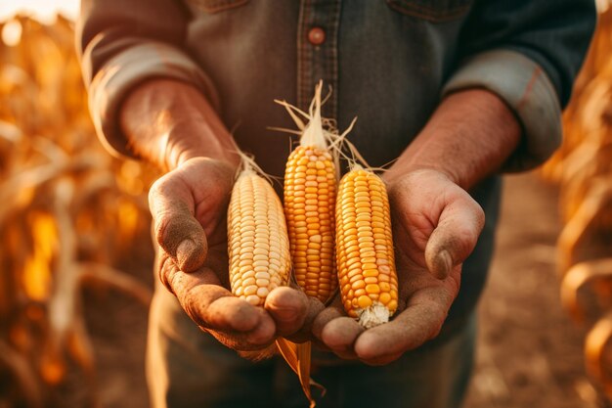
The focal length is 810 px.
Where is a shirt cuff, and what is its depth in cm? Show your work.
Location: (131, 77)
Opposite edges: (92, 114), (186, 55)
Size in the image = sqrt((186 - 92)^2 + (114 - 55)^2) = 111 px
True size ≈ 10.7 cm
Distance = focal length * true size / size in the image = 810 * 10.7 / 111 = 78.1 cm
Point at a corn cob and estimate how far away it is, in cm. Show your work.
Location: (313, 207)
Opposite edges: (317, 86), (317, 297)
Size in the image = 297 - 86 = 211 px
True size ≈ 18.3 cm
Distance = focal length * true size / size in the image = 810 * 18.3 / 211 = 70.3 cm
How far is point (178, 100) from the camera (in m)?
0.764
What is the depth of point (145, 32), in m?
0.817
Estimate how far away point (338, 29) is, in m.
0.743
